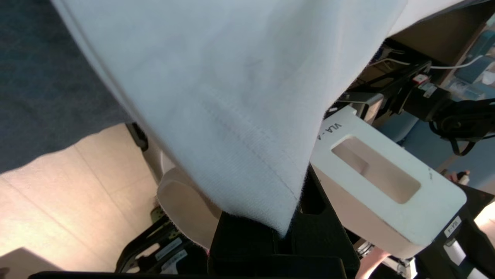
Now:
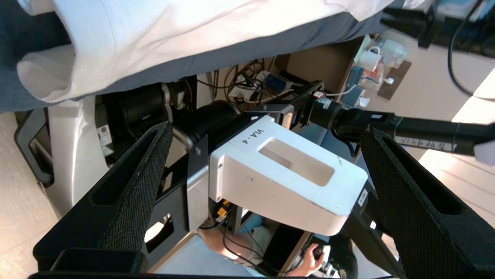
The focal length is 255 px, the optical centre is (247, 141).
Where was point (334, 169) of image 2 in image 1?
[421, 184]
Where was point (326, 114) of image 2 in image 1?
[426, 104]
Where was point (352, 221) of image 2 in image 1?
[430, 252]
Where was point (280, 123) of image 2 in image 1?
[363, 115]
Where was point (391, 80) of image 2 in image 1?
out of view
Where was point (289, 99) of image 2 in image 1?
[380, 85]
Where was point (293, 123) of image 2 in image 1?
[381, 110]
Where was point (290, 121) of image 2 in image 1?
[377, 109]
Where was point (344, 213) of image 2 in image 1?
[422, 243]
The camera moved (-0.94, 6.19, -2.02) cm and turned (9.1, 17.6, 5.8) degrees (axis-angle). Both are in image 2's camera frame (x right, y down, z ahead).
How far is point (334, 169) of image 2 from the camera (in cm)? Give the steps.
Same point in image 1: (421, 184)
Lens distortion: small
With the camera's turn undone = (421, 184) rotated by (-9.1, -17.6, -5.8) degrees = (332, 206)
Parallax in y = 206 − 169 = 37 px
Pixels from centre = 206 − 141 = 65 px
Depth = (focal length × move down − pixels from centre × move ahead) / parallax = (255 × 6.19 − 65 × (-2.02)) / 37 = (1578.45 − (-131.3)) / 37 = 1709.75 / 37 = 46.2 cm
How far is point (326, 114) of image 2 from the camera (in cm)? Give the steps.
Same point in image 1: (426, 104)
Lens distortion: small
With the camera's turn undone = (426, 104) rotated by (-9.1, -17.6, -5.8) degrees = (324, 136)
Parallax in y = 136 − 114 = 22 px
Pixels from centre = 136 − 141 = -5 px
Depth = (focal length × move down − pixels from centre × move ahead) / parallax = (255 × 6.19 − (-5) × (-2.02)) / 22 = (1578.45 − 10.1) / 22 = 1568.35 / 22 = 71.3 cm
